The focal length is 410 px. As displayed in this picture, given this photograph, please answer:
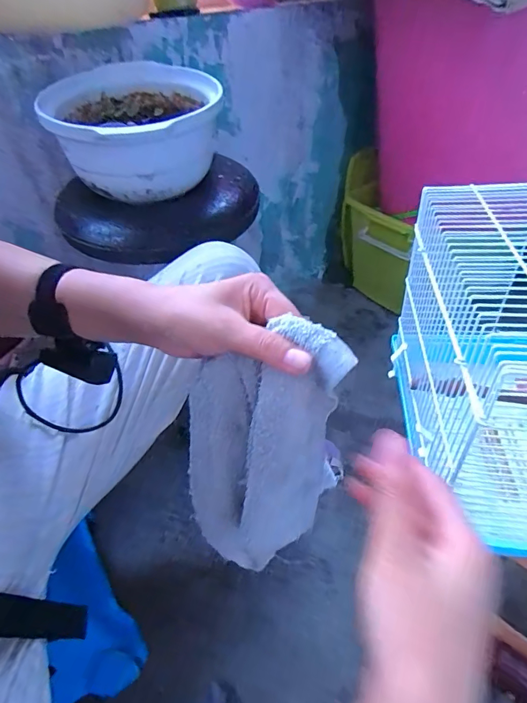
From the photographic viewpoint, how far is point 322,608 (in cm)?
67.6

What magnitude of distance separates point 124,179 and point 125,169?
1.9 centimetres

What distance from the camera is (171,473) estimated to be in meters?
0.84

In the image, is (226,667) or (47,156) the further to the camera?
(47,156)

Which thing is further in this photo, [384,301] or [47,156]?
[384,301]

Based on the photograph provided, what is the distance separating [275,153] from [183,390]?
762mm

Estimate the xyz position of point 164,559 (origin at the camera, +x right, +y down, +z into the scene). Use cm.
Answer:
(-18.0, 37.5, 74.8)

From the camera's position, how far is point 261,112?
100.4cm

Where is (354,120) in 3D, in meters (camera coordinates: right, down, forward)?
(0.224, -0.567, 1.016)

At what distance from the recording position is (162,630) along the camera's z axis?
66.6cm

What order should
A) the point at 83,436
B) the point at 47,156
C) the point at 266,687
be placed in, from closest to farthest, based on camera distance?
the point at 83,436
the point at 266,687
the point at 47,156

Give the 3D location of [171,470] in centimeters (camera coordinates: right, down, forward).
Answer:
(-18.8, 24.2, 84.2)

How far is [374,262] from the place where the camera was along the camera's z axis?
3.628ft

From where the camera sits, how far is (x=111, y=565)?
728mm

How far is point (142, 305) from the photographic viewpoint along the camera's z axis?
12.07 inches

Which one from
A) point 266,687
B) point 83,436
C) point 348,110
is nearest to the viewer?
point 83,436

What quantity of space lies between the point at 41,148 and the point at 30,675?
804 millimetres

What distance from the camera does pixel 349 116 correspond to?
3.316 ft

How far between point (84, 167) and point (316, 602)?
2.490 feet

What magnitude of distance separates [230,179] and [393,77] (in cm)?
64.1

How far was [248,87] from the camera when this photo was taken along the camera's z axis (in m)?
0.97

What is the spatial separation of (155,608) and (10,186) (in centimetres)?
79.7

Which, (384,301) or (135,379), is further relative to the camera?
(384,301)
